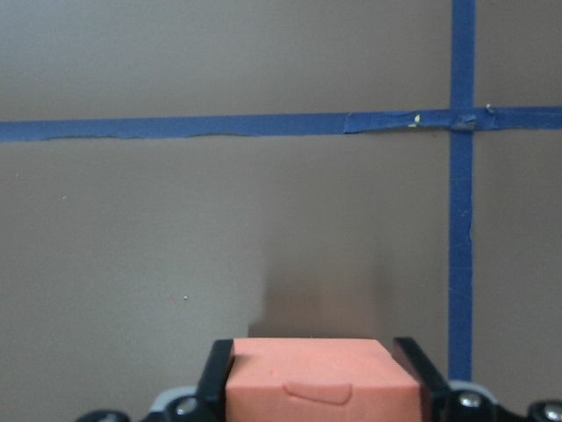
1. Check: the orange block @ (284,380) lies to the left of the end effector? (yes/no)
yes
